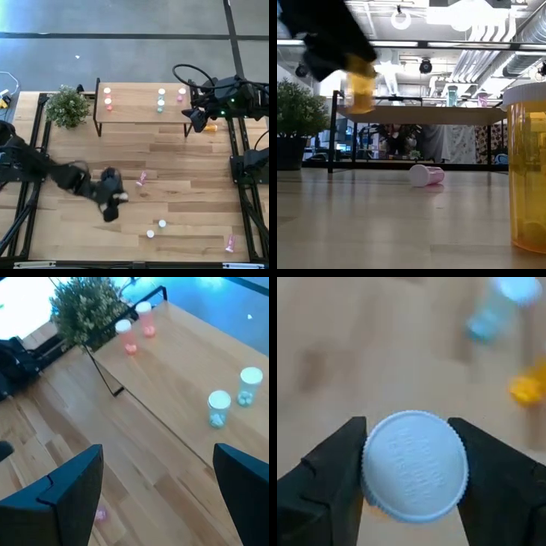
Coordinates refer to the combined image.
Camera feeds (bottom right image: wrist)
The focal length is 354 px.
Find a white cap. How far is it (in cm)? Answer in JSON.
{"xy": [413, 500], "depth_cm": 7.7}
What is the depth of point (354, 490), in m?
0.08
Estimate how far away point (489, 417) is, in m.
0.26
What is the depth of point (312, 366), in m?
0.24
